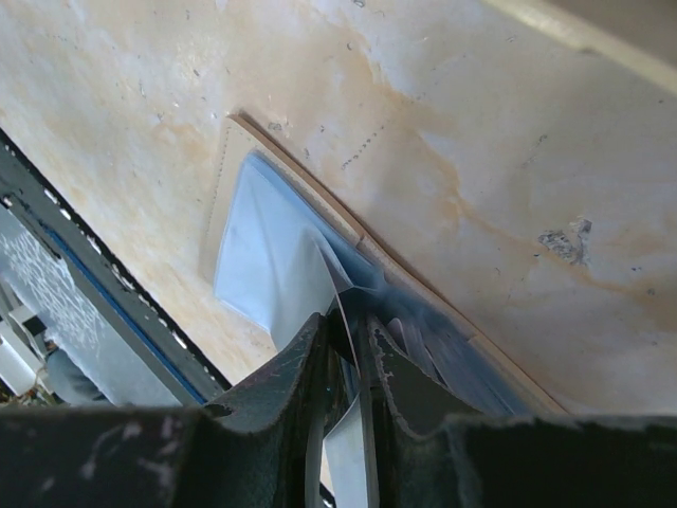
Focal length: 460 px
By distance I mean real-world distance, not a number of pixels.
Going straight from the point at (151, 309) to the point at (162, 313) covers 0.01 m.
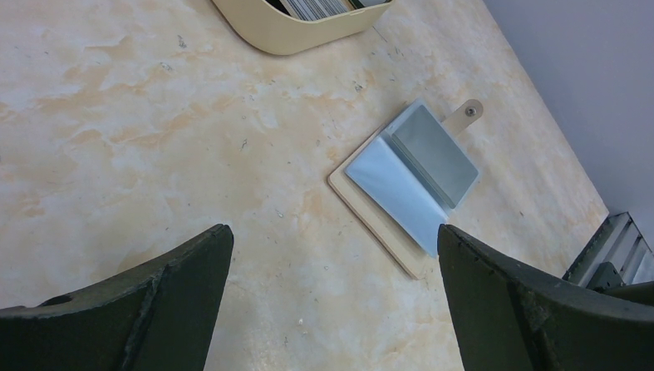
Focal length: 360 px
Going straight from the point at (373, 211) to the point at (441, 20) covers 0.37 m.
